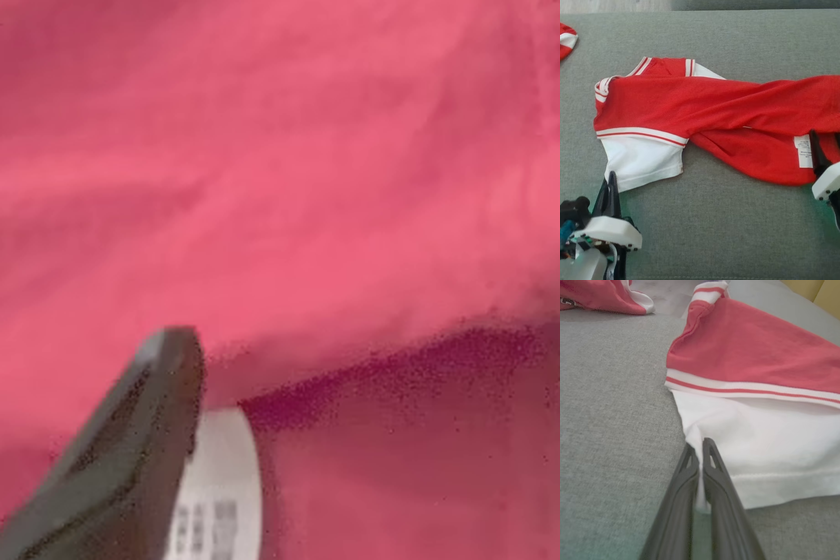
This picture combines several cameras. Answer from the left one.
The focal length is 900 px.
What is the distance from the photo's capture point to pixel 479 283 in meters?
0.108

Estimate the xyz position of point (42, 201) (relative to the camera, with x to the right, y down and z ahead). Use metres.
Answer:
(-0.036, -0.012, 0.142)

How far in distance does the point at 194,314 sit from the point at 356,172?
31 millimetres

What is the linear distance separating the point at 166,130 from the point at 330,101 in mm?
28

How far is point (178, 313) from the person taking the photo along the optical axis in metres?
0.129

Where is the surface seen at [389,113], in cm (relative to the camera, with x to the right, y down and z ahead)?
(1.6, -2.5, 13.2)

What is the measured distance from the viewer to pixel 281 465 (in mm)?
116

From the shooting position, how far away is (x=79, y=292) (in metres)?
0.136

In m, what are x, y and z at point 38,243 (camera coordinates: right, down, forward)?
(-0.036, -0.006, 0.141)

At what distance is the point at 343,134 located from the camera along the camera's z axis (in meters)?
0.135

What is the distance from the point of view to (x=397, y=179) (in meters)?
0.128

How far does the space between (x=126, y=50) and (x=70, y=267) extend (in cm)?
4.1

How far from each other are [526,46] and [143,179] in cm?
6.1

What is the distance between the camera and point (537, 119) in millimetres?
121

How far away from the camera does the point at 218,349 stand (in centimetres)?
11.8

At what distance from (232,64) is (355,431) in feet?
0.215

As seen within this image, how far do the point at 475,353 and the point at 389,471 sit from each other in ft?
0.063

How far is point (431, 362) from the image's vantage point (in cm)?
11.7
